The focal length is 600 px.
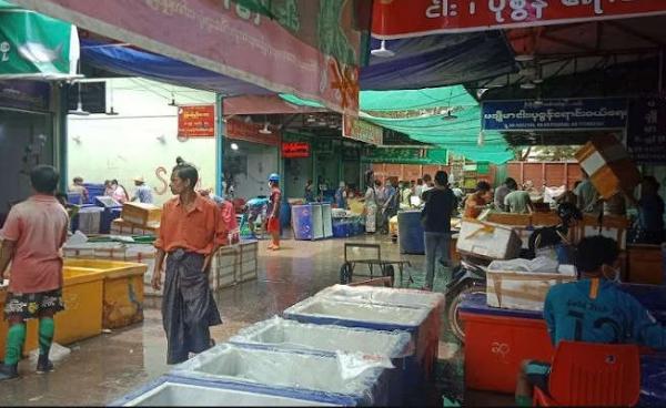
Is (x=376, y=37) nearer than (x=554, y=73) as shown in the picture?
Yes

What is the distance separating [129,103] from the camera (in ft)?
56.0

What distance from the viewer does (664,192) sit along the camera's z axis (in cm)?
1094

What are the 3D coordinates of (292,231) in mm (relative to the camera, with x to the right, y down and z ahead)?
(-1296, 870, 19062)

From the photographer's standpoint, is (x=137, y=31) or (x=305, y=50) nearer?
(x=137, y=31)

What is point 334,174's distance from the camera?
3025 centimetres

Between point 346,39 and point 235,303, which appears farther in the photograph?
point 235,303

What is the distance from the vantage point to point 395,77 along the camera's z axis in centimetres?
705

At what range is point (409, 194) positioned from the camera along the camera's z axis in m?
23.8

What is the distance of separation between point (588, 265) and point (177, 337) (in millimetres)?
3121

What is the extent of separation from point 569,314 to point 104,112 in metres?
10.3

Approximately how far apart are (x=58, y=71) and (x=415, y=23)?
4.27 meters

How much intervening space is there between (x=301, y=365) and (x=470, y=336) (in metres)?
2.29

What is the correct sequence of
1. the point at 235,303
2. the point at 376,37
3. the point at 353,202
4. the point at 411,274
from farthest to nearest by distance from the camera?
the point at 353,202 > the point at 411,274 > the point at 235,303 > the point at 376,37

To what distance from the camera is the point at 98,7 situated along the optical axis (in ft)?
7.24

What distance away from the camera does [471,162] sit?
3434 centimetres

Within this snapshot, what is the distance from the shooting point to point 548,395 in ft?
8.61

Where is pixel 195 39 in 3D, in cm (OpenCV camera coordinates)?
(-62, -75, 271)

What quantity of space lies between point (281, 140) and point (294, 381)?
65.0 feet

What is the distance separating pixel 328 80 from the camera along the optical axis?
420 cm

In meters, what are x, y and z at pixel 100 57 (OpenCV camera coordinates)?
(-3.25, -2.06, 8.34)

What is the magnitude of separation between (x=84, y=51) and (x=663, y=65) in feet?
26.8

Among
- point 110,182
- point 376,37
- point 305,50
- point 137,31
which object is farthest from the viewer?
point 110,182
